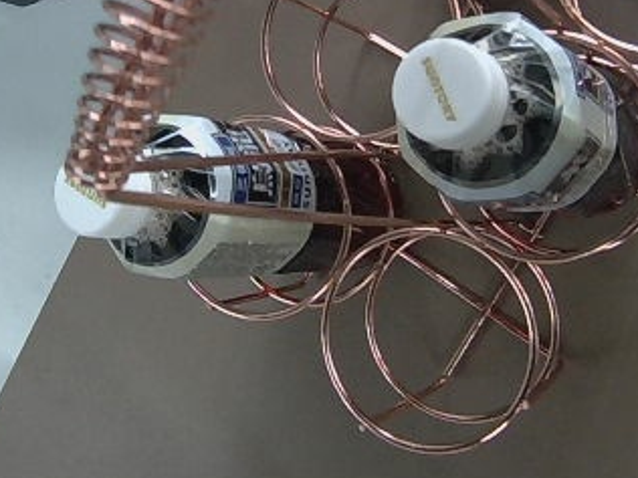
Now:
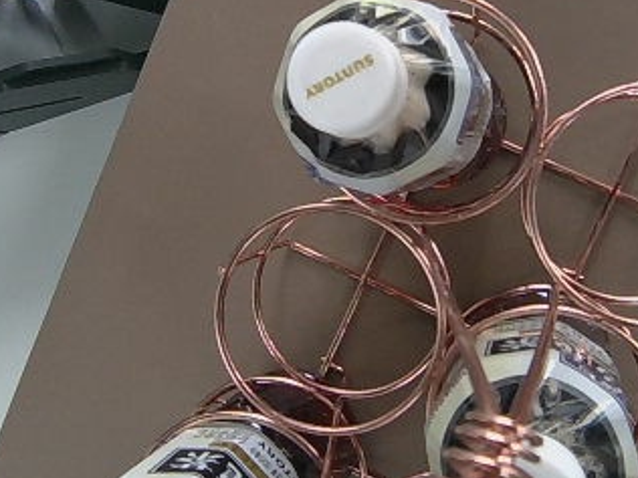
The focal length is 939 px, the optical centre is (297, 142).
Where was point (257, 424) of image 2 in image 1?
[284, 126]
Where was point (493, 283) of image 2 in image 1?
hidden
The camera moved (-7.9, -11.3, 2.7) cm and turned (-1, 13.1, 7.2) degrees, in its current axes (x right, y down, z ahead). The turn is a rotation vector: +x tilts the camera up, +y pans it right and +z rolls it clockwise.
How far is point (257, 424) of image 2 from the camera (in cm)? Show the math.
Same point in image 1: (284, 126)
Lens distortion: small
With the camera's turn undone = (284, 126) rotated by (1, -13.1, -7.2) degrees = (62, 124)
Shift in y = 124 - 424 = -300 px
Pixels from centre = 124 - 142 = -18 px
Depth = (focal length * move down - pixels from centre * move ahead) / shift = (939 * (-11.3) - (-18) * 2.7) / (-300) = (-10610.7 - (-48.6)) / (-300) = -10562.1 / (-300) = 35.2 cm
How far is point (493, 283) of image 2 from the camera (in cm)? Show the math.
Same point in image 1: hidden, so can't triangulate
Estimated depth: about 44.7 cm
